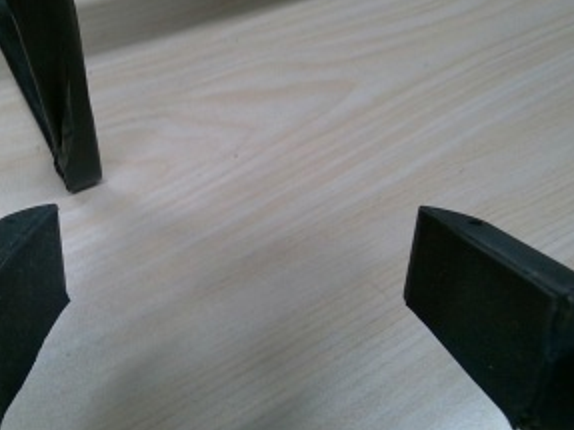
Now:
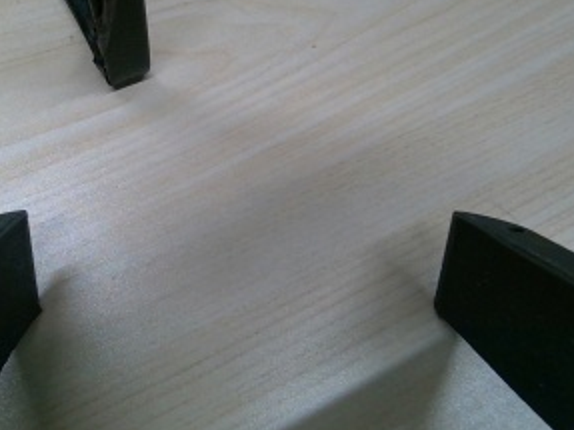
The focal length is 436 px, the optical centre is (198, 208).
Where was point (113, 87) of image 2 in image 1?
[71, 191]
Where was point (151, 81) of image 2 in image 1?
[103, 185]
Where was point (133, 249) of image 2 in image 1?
[84, 329]
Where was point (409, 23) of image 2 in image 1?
[311, 136]
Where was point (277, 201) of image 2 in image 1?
[202, 286]
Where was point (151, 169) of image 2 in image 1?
[101, 261]
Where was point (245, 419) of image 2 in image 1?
out of view
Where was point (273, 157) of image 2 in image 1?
[200, 249]
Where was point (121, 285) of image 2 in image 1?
[74, 360]
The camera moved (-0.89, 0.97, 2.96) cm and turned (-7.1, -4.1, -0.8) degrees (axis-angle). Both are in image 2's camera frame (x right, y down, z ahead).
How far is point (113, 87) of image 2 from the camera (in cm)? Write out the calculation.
In image 1: (71, 191)
Lens distortion: small
Corrected for the turn = (71, 191) rotated by (7.1, 4.1, 0.8) degrees = (103, 136)
Disparity in y = 136 - 87 = 49 px
Pixels from centre = 136 - 208 = -72 px
Depth = (focal length * move down - pixels from centre * move ahead) / disparity = (436 * 0.97 - (-72) * 2.96) / 49 = (422.92 - (-213.12)) / 49 = 636.04 / 49 = 13.0 cm
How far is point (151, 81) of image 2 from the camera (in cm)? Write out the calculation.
In image 1: (103, 185)
Lens distortion: small
Corrected for the turn = (103, 185) rotated by (7.1, 4.1, 0.8) degrees = (135, 130)
Disparity in y = 130 - 81 = 49 px
Pixels from centre = 130 - 208 = -78 px
Depth = (focal length * move down - pixels from centre * move ahead) / disparity = (436 * 0.97 - (-78) * 2.96) / 49 = (422.92 - (-230.88)) / 49 = 653.8 / 49 = 13.3 cm
